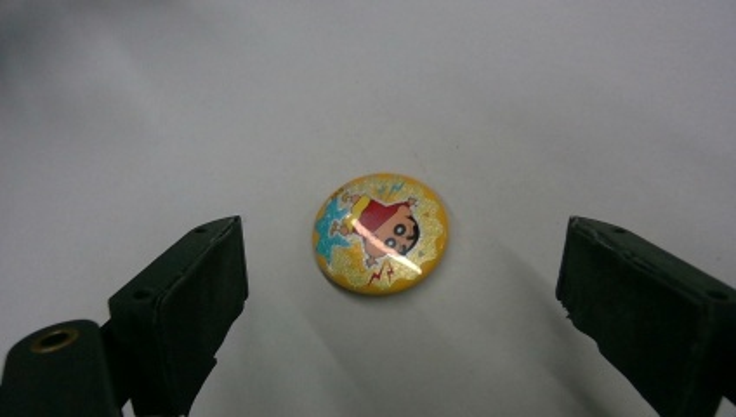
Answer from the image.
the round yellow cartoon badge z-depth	5 inches.
